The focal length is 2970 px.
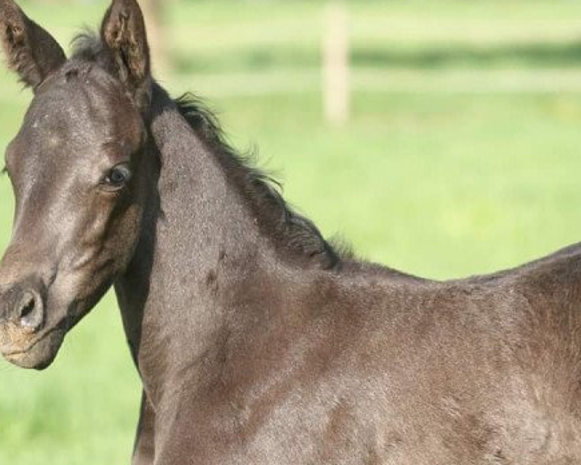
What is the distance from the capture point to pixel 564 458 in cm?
770

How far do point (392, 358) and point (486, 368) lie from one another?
280 mm

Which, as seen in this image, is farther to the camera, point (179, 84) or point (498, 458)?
point (179, 84)

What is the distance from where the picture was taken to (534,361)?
7.84m

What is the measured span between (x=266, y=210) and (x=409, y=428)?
39.4 inches

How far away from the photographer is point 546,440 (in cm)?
772

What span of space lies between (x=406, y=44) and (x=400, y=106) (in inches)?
852

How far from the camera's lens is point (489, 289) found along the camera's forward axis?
26.8ft

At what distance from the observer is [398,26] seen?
236 feet

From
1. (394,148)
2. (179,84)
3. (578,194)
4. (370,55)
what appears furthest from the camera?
(370,55)

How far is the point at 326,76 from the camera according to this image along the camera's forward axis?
5051cm

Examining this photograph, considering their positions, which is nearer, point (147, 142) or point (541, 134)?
point (147, 142)

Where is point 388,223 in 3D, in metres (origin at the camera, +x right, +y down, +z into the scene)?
(0.99, -0.09, 30.28)

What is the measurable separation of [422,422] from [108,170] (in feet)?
3.47

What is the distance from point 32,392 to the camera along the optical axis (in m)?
19.6

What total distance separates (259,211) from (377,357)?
704 mm

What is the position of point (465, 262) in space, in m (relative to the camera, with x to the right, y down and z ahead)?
(1.56, 0.27, 26.49)

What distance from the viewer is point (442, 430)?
777 centimetres

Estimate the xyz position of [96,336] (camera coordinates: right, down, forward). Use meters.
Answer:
(-1.56, 0.83, 23.90)

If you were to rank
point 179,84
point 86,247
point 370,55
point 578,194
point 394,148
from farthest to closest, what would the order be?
point 370,55, point 179,84, point 394,148, point 578,194, point 86,247

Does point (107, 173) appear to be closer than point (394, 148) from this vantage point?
Yes

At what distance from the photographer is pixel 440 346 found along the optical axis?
798 centimetres

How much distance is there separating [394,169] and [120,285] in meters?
29.4
